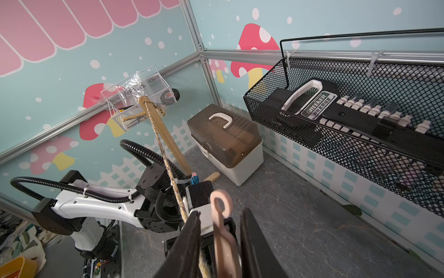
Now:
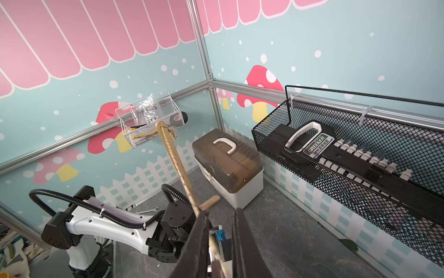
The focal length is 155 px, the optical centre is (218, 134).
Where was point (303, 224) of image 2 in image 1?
[305, 194]
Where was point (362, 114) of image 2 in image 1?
[371, 61]
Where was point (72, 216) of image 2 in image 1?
[56, 200]
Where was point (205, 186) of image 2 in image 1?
[204, 164]
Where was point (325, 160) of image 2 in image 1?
[326, 120]
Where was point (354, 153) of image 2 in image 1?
[361, 110]
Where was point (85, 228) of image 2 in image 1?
[72, 210]
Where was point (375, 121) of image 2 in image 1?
[387, 67]
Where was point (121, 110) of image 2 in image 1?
[107, 91]
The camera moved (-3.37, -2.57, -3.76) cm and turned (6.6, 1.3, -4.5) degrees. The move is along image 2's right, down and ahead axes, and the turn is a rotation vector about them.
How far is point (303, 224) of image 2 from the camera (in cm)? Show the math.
Match in image 1: (305, 194)
Lens distortion: small, but non-square pixels can throw off triangulation
Depth by eye ≈ 57.5 cm
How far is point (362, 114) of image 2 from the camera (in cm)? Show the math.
Match in image 1: (371, 61)
Lens distortion: small, but non-square pixels can throw off triangulation
Depth by eye ≈ 31.8 cm
